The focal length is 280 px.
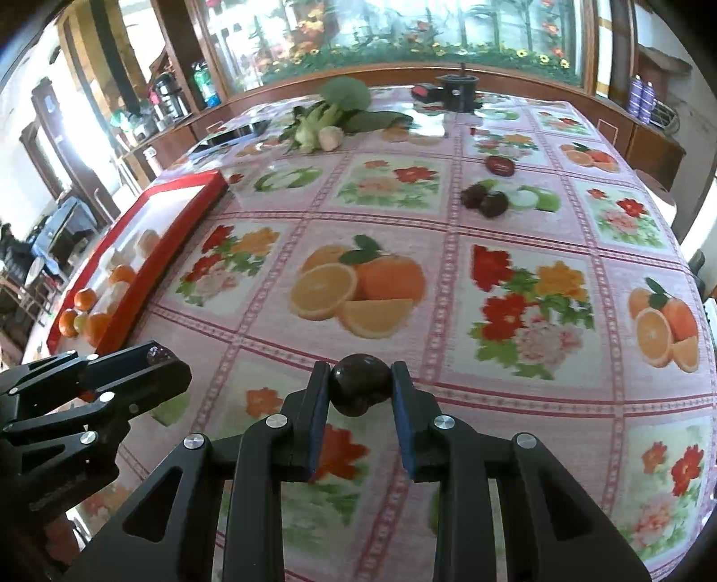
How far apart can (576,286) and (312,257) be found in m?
0.19

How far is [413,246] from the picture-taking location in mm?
191

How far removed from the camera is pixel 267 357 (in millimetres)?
160

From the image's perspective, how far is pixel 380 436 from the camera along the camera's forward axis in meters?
0.12

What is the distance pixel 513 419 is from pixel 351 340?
101 millimetres

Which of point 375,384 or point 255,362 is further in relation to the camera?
point 255,362

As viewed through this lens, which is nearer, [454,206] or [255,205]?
[454,206]

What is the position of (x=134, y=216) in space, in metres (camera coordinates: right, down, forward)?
(-0.359, -0.134, 0.323)

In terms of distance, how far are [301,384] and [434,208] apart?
16.7 cm

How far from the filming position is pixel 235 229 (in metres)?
0.24

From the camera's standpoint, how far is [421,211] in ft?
0.69

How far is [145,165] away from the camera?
1450mm

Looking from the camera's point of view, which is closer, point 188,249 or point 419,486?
point 419,486

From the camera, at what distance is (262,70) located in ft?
3.17

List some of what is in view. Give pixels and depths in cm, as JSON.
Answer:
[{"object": "dark round plum", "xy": [359, 388], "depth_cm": 10.8}]

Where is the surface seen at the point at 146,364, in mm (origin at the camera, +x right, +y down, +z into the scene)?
(-121, 38, 121)

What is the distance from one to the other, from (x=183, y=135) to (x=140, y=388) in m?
1.66

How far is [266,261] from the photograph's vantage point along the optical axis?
0.687 ft
